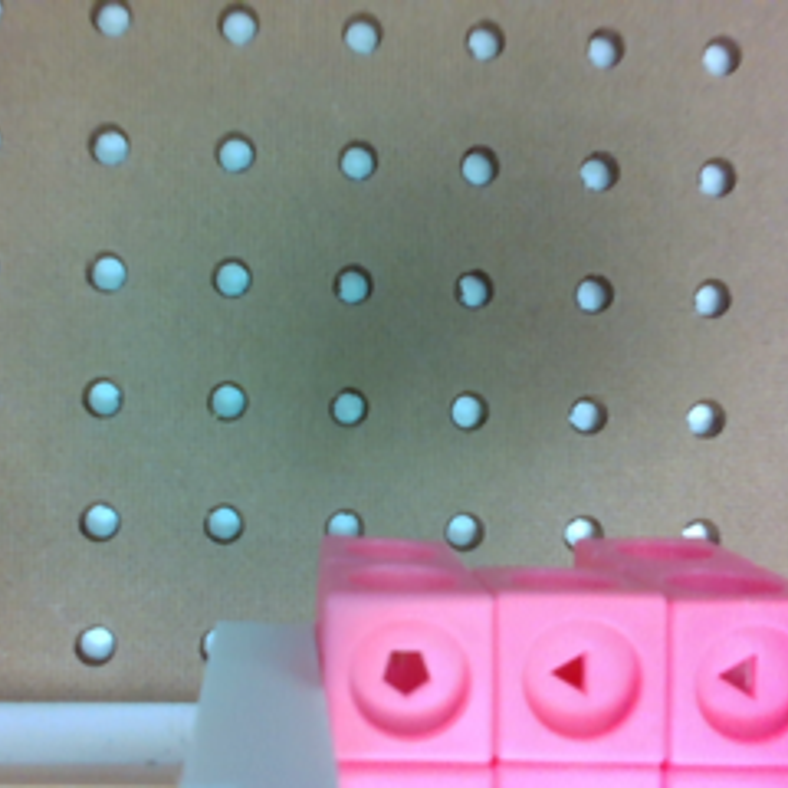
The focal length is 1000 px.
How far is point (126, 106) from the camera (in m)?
0.203
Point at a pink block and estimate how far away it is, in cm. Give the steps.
Pixel: (582, 678)
Endpoints: (497, 666), (664, 666)
Size in pixels = 664 - 497 = 167 px
True size ≈ 1.9 cm
Depth = focal length · true size / size in pixels = 1000 · 1.9 / 167 = 11.4 cm
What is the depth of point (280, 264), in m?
0.207
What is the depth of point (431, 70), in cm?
20.8
